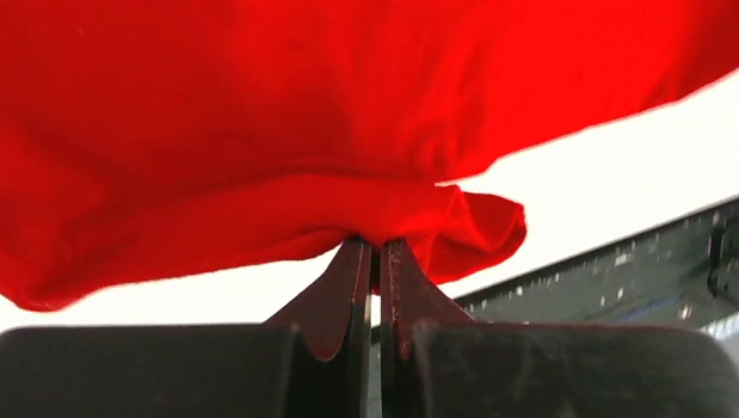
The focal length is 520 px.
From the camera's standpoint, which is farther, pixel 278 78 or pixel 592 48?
pixel 592 48

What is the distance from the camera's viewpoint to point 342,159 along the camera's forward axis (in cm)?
27.1

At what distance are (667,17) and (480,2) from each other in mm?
137

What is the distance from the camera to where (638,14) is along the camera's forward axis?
302mm

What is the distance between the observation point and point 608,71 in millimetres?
311

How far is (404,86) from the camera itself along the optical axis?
26.8 centimetres

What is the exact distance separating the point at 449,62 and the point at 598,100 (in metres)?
0.11

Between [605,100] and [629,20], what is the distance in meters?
0.05

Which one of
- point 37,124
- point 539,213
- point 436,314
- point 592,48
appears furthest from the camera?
point 539,213

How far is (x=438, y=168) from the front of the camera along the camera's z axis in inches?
11.51

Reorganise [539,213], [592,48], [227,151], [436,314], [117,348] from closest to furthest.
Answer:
[117,348] < [436,314] < [227,151] < [592,48] < [539,213]

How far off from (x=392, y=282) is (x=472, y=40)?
0.20m

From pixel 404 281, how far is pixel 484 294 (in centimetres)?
25.2

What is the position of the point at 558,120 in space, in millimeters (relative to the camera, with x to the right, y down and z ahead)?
(117, -55, 312)

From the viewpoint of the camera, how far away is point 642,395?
3.2 cm

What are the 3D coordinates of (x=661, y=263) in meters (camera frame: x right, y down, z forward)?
(0.227, 0.042, 0.394)

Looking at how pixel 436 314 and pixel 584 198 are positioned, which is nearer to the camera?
pixel 436 314

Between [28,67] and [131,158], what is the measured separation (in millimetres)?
54

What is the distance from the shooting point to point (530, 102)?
0.30m

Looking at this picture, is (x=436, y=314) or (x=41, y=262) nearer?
(x=436, y=314)

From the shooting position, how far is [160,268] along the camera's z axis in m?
0.24

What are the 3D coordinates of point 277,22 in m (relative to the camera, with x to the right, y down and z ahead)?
(-0.042, -0.086, 0.233)

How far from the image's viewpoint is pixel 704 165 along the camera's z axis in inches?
14.79
